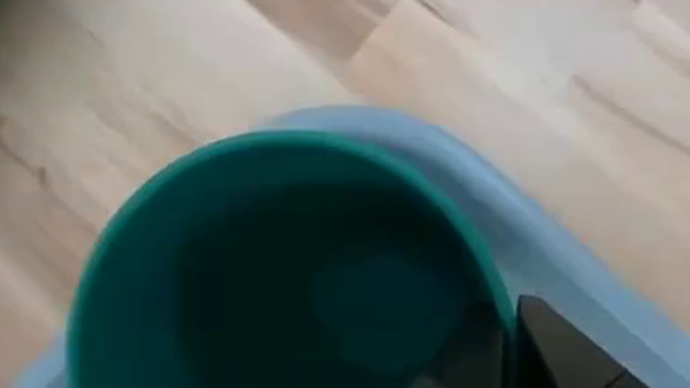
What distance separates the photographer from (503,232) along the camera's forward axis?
0.178 meters

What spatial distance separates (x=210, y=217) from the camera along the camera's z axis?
13.5cm

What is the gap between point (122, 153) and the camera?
0.230 metres

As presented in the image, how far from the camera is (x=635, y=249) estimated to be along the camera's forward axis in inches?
7.22

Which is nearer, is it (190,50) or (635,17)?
(635,17)

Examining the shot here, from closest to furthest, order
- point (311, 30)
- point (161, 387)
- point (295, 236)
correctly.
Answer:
point (161, 387) < point (295, 236) < point (311, 30)

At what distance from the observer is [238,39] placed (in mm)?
222

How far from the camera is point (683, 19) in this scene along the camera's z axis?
0.604 feet

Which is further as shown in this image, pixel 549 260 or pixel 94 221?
pixel 94 221

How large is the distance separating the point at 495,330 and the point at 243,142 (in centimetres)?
5.3

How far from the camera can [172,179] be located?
110 mm

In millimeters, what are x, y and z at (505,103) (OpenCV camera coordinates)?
(54, -30, 197)

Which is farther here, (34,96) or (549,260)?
(34,96)

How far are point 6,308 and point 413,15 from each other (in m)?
0.182

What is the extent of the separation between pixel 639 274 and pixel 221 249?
131 millimetres

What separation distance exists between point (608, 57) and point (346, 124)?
89 mm

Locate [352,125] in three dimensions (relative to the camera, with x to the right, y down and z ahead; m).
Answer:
(0.003, -0.021, 0.187)

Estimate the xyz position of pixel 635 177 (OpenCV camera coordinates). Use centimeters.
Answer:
(9.6, -0.6, 18.5)

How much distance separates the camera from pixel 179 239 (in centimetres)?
13.0

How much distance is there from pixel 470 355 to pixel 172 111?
6.90 inches

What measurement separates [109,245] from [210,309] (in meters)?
0.039

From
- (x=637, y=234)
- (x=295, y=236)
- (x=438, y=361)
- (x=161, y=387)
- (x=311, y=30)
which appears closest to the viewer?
(x=438, y=361)

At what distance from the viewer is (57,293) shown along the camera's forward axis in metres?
0.233
